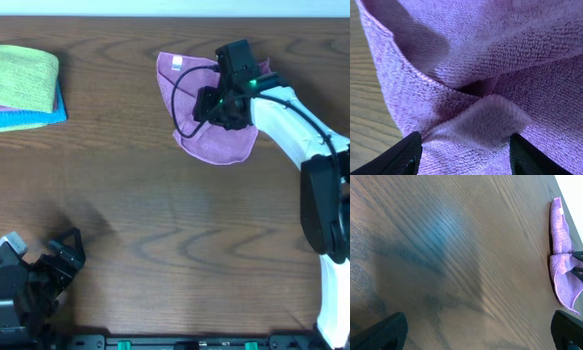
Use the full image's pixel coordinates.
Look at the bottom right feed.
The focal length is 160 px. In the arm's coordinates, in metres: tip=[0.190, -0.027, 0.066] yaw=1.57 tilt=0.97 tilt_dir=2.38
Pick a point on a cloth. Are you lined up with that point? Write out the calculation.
Cloth: pixel (562, 282)
Where the gripper would land if lowered vertically: (416, 308)
Offset right in the picture ≈ 0.381 m
Offset up in the picture ≈ 0.044 m
Picture right, in the arm's axes = (cos(yaw), sin(yaw)) = (cos(1.57), sin(1.57)) = (0.001, 1.000)
Picture up, in the arm's axes = (-sin(yaw), cos(yaw)) = (-1.000, 0.001)
Move = offset right × picture right + offset up × picture up = 0.381 × (0.001, 1.000) + 0.044 × (-1.000, 0.001) = (-0.044, 0.381) m
Goal = tip + move = (0.190, -0.027) + (-0.044, 0.381) = (0.146, 0.354) m
Length of the move = √((-0.044)² + 0.381²) = 0.384 m
Lined up (within 0.02 m)? 0.384 ≥ 0.02, so no
